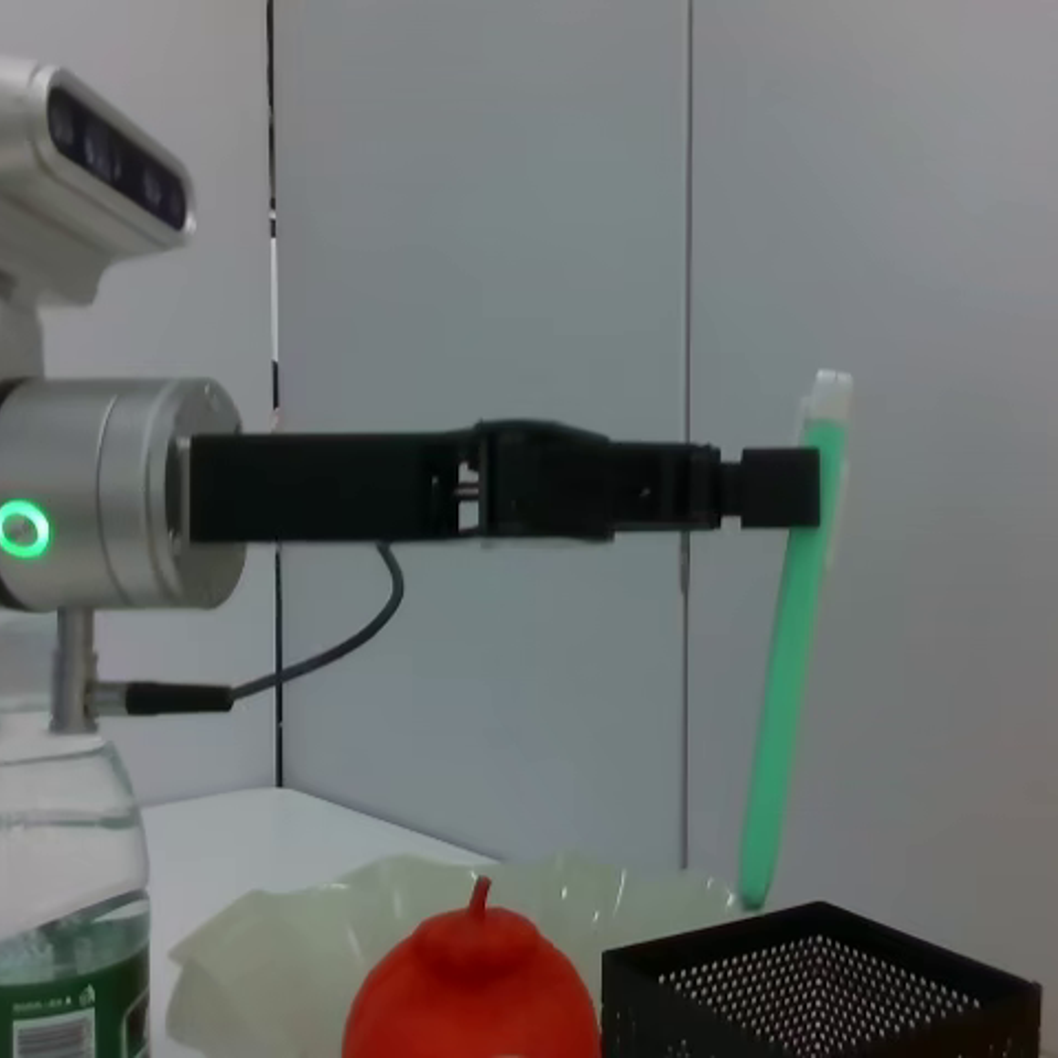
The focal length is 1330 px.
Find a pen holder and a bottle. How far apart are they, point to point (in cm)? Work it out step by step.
Pen holder: pixel (803, 981), depth ≈ 34.7 cm
Bottle: pixel (38, 854), depth ≈ 37.0 cm
Difference in the image plane ≈ 20.9 cm
Depth difference = 37.0 − 34.7 = 2.3 cm
Distance = √(difference in the image plane² + depth difference²) = √(20.9² + 2.3²) = 21.0 cm
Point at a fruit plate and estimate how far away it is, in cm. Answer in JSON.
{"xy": [274, 970], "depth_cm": 49.2}
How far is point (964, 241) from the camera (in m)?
0.529
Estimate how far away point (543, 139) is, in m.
0.714
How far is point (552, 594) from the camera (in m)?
0.726
